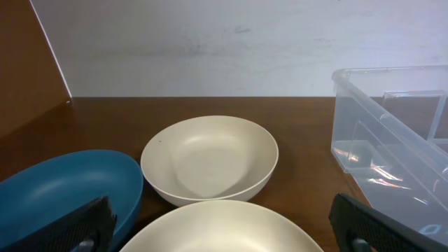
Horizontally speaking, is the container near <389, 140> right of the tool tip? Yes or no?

yes

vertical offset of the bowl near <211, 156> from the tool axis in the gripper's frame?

down: 150 mm

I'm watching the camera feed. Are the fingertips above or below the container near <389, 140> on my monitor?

below

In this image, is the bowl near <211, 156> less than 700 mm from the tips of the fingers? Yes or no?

yes

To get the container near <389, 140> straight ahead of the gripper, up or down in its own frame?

down

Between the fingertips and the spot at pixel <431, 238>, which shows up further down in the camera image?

the spot at pixel <431, 238>

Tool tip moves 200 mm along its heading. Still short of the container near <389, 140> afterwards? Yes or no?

no

